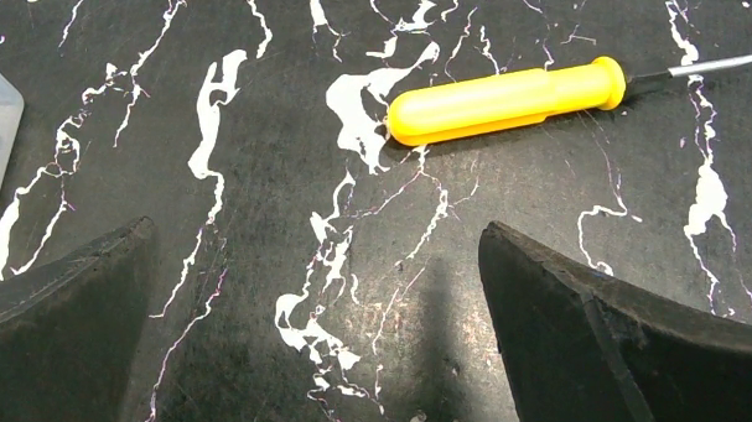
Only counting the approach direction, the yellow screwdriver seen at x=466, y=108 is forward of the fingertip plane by 4.7 cm.
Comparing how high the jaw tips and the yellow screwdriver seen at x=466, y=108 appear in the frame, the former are lower.
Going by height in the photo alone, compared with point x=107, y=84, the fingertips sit lower.
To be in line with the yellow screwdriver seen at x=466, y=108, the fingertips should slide 4.9 cm right.
